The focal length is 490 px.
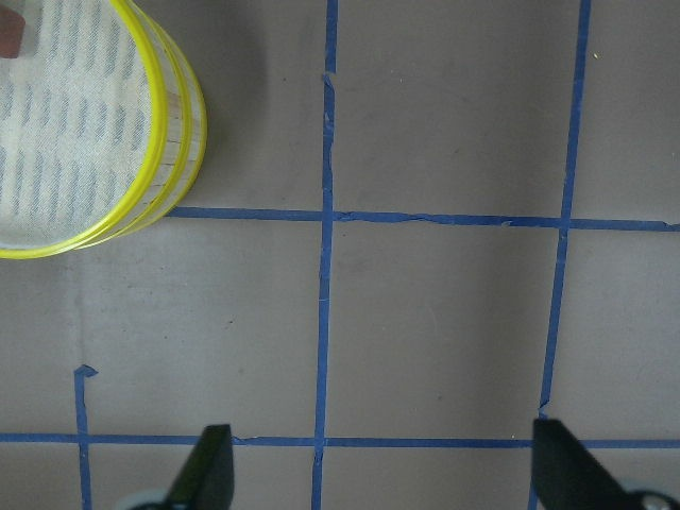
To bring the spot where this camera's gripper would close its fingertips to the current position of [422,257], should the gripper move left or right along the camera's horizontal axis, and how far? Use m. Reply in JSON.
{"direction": "right", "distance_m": 0.068}

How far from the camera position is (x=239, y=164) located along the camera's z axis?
47.1cm

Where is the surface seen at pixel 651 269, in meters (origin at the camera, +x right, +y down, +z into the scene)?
(0.316, 0.015, 0.503)

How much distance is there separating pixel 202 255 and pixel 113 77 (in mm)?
180

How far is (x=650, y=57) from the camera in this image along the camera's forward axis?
0.47 metres

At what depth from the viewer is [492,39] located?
0.46m

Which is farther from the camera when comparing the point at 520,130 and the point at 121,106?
the point at 520,130

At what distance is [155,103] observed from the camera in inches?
13.37

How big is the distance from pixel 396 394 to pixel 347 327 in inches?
3.51

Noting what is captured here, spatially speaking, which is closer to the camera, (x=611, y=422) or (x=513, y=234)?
(x=513, y=234)

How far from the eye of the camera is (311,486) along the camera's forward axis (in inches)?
20.83

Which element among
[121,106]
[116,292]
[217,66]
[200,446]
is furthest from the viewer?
[116,292]

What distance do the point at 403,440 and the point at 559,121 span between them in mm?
359

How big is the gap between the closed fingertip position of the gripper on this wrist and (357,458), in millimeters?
398

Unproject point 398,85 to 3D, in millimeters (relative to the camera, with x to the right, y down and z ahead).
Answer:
(53, -159, 464)

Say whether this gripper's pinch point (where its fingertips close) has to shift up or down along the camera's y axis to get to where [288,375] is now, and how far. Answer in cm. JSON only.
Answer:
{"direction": "down", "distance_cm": 6.6}

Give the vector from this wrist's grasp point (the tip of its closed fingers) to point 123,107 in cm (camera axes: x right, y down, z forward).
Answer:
(-17.8, -17.0, 21.5)

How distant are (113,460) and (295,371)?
0.707ft

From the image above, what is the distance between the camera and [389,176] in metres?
0.48

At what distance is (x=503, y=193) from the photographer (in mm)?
485

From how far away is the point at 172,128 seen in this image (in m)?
0.37

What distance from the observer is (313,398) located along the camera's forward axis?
20.20 inches

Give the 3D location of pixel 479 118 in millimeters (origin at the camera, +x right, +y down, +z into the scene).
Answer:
(131, -131, 472)

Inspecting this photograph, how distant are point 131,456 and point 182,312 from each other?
0.17 meters

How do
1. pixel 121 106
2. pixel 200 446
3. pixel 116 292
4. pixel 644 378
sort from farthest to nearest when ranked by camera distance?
1. pixel 644 378
2. pixel 116 292
3. pixel 121 106
4. pixel 200 446

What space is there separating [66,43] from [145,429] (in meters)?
0.37

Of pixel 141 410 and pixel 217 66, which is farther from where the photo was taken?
pixel 141 410
